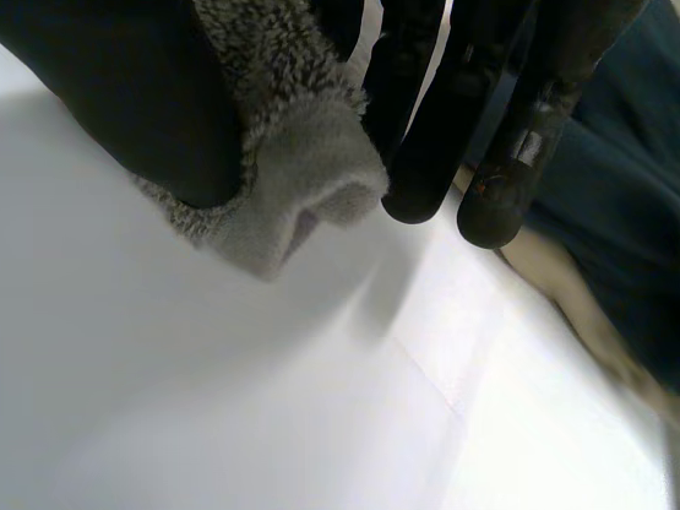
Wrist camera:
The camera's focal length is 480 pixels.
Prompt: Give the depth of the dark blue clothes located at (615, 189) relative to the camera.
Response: 172 millimeters.

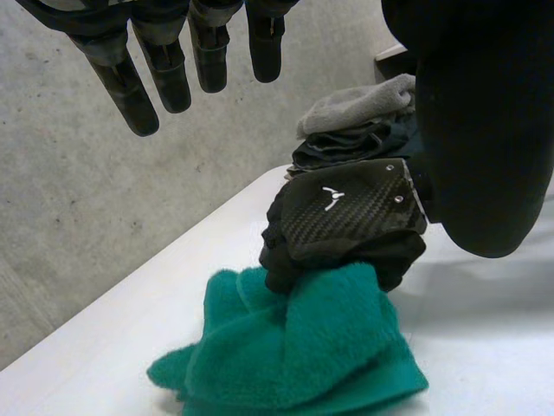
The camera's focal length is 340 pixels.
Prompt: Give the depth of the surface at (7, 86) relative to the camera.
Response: 524 millimeters.

